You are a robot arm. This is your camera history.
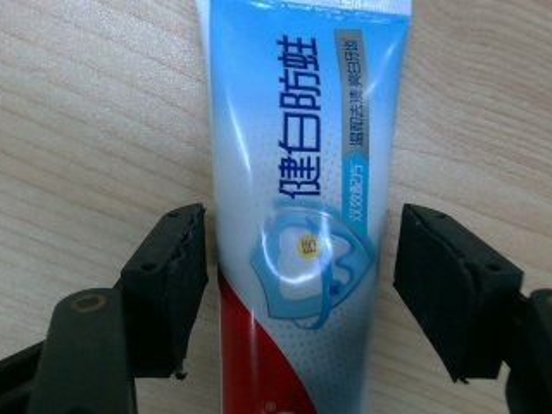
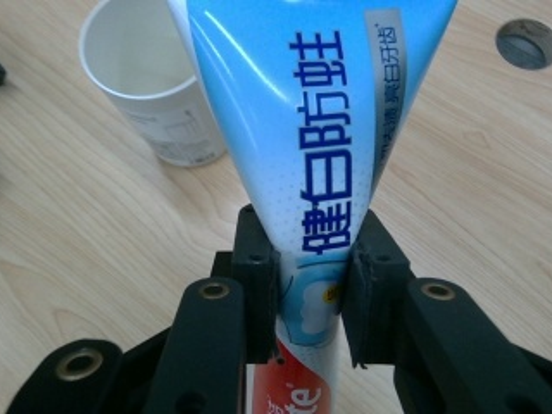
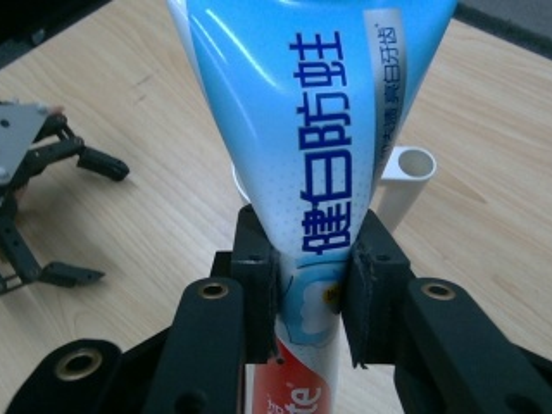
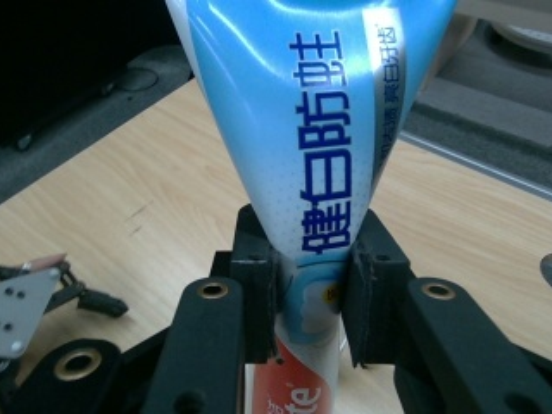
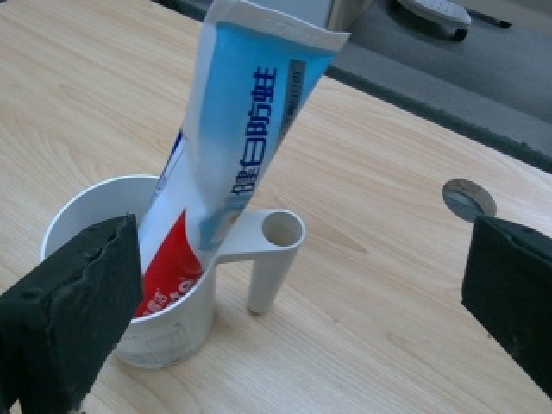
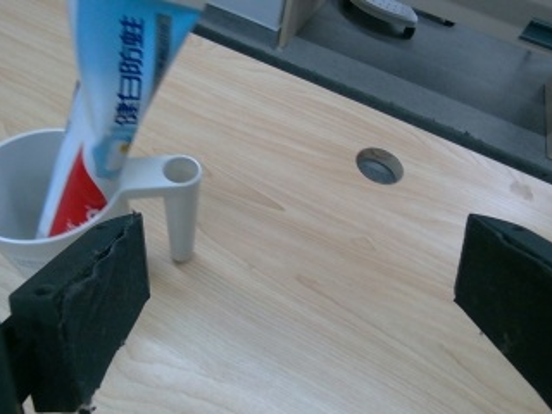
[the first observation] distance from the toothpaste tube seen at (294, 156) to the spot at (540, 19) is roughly 90 mm
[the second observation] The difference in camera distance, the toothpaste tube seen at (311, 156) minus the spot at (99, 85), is -117 mm.
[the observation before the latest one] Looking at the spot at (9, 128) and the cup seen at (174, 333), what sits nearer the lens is the cup seen at (174, 333).
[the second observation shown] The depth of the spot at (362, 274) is 77 mm.
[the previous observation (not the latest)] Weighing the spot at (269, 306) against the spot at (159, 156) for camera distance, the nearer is the spot at (269, 306).
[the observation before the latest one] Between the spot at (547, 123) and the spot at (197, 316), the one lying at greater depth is the spot at (547, 123).
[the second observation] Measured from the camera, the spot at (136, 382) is 63 mm away.
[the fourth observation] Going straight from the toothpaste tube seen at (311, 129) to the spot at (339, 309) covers 46 mm.
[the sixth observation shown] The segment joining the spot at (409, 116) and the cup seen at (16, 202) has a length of 1460 mm.
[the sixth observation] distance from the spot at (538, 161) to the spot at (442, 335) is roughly 1467 mm
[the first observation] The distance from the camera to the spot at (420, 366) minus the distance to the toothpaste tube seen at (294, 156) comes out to 34 mm.
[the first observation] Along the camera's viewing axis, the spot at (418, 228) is 84 mm out.
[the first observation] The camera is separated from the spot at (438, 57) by 111 mm.
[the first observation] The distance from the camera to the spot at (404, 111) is 112 mm.
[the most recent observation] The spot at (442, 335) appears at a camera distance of 282 mm.
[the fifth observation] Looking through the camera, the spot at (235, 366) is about 231 mm away.
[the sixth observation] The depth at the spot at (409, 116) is 1465 mm.
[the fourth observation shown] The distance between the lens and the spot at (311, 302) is 86 mm.
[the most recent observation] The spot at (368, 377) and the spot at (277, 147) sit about 219 mm from each other.
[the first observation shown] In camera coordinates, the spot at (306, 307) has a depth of 90 mm.
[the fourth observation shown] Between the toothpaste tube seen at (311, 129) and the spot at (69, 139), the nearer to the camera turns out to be the toothpaste tube seen at (311, 129).
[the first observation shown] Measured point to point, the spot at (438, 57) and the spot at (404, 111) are 18 mm apart.
